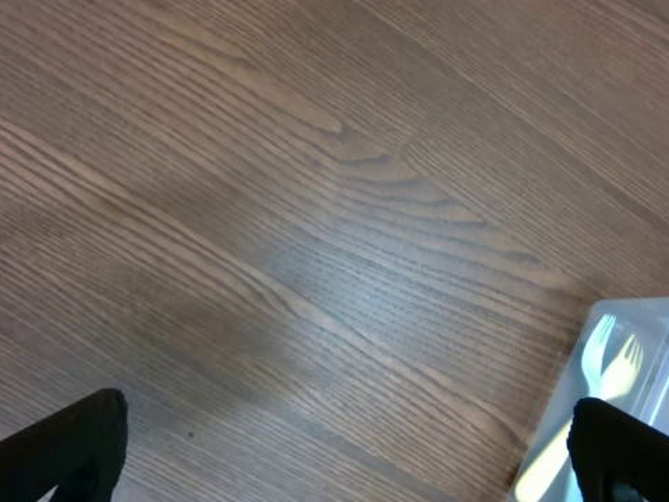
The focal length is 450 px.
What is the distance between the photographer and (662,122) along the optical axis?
0.384 metres

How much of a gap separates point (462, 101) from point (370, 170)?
9.5 cm

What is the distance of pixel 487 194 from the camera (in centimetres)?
34.9

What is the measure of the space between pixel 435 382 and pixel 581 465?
0.250 metres

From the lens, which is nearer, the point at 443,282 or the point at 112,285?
the point at 112,285

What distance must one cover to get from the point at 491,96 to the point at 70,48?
0.302 metres

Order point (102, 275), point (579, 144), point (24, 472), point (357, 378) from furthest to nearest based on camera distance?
point (579, 144) > point (357, 378) > point (102, 275) > point (24, 472)

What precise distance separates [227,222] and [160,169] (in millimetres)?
56

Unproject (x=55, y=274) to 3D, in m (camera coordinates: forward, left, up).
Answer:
(0.290, 0.176, -0.015)

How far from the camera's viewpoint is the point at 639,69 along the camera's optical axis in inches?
15.07

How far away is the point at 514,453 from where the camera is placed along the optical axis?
1.112 ft

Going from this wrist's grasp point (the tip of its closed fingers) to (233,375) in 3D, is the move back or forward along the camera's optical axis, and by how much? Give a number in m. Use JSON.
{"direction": "forward", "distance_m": 0.211}

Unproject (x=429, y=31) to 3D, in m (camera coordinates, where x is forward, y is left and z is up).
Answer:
(0.348, -0.074, 0.171)

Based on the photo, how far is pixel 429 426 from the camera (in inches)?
12.93

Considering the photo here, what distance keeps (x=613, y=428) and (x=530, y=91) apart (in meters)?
0.344

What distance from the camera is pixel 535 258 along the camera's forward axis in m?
0.353

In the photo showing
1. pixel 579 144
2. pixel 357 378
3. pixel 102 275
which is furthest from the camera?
pixel 579 144

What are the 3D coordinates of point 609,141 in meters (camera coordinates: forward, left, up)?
(0.372, -0.233, 0.093)

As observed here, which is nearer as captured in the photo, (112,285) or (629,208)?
(112,285)

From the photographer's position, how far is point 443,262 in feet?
1.110

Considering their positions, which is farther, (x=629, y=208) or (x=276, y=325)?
(x=629, y=208)

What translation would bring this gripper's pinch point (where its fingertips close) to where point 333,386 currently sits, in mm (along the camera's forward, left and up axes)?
(222, 3, -61)

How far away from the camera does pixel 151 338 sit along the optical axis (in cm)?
29.8

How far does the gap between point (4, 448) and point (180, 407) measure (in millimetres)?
247

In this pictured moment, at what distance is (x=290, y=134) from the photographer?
0.324 meters

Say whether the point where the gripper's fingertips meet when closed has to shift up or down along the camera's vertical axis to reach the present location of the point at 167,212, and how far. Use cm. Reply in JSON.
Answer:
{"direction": "up", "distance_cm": 6.0}

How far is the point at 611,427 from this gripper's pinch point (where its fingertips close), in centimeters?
5.0
